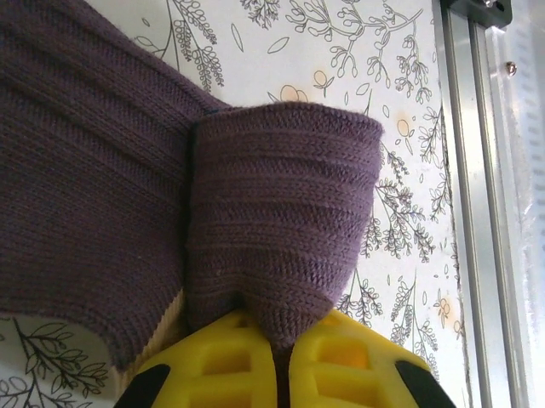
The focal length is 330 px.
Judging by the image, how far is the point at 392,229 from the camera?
15.7 centimetres

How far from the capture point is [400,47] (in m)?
0.178

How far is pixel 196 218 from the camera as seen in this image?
0.280 ft

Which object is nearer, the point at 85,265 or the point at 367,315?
the point at 85,265

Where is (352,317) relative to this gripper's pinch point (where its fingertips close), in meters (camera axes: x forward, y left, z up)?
(0.045, -0.031, -0.013)

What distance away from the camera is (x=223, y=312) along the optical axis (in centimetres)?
8.1

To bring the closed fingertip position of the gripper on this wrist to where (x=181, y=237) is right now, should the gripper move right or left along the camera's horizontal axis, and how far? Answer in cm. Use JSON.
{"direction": "left", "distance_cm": 2.8}

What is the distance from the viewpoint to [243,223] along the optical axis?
7.6 cm

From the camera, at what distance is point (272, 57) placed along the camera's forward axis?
133mm

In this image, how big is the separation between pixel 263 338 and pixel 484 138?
8.21 inches

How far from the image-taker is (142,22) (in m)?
0.108

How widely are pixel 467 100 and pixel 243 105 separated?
160 millimetres

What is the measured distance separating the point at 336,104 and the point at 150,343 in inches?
4.68

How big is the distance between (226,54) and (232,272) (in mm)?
85

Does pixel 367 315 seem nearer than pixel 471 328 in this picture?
Yes

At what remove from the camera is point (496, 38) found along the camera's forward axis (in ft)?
0.774

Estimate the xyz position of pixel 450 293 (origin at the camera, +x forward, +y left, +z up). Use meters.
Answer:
(0.174, -0.093, -0.047)

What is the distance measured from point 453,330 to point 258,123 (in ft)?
0.525

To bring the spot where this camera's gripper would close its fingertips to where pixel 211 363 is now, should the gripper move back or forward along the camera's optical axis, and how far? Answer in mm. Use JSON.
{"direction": "back", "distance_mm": 23}

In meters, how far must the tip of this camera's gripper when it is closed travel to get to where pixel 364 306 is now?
0.062

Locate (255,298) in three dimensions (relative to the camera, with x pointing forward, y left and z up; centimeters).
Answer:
(7.3, 0.4, -2.1)

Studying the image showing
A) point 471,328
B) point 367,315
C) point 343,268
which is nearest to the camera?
point 343,268

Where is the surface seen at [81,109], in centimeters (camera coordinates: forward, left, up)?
(8.6, 5.1, 2.5)

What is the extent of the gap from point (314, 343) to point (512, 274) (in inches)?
7.86

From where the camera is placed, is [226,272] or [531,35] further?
[531,35]

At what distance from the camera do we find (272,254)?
7.2 cm

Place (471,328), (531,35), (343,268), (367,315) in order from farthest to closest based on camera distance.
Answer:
(531,35), (471,328), (367,315), (343,268)
